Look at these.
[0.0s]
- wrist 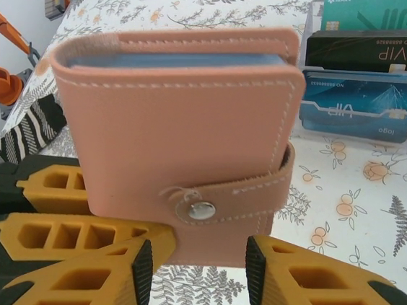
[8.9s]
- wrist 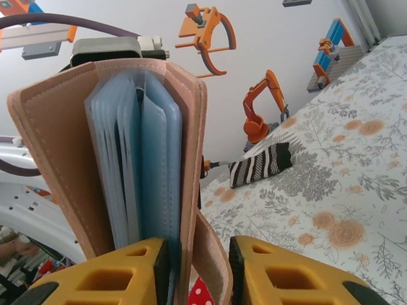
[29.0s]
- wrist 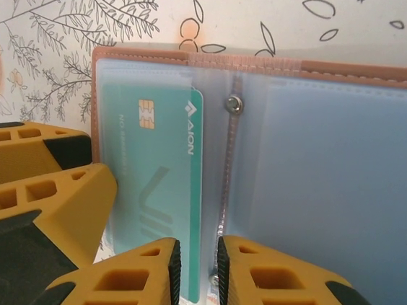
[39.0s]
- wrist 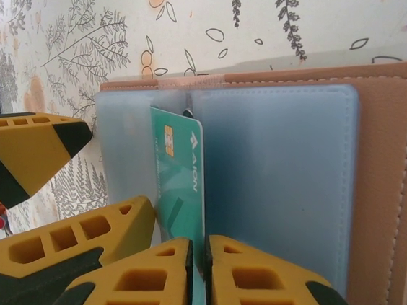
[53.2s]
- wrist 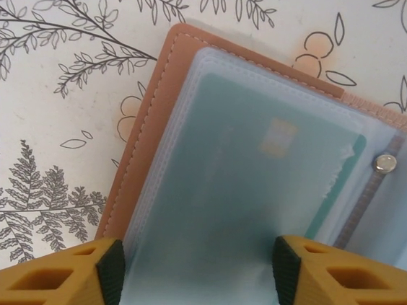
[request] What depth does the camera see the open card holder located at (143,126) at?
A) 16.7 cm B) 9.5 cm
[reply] B
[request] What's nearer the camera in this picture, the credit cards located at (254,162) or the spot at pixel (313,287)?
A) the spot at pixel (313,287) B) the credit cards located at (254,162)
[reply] A
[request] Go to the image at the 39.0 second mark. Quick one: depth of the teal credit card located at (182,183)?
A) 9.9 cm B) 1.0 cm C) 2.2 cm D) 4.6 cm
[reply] A
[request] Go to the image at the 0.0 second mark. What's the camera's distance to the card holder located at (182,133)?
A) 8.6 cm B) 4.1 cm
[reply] A
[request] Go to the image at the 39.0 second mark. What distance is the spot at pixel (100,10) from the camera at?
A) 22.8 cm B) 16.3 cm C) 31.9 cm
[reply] B
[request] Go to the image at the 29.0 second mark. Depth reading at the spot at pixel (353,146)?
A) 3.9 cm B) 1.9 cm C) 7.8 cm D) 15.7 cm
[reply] C
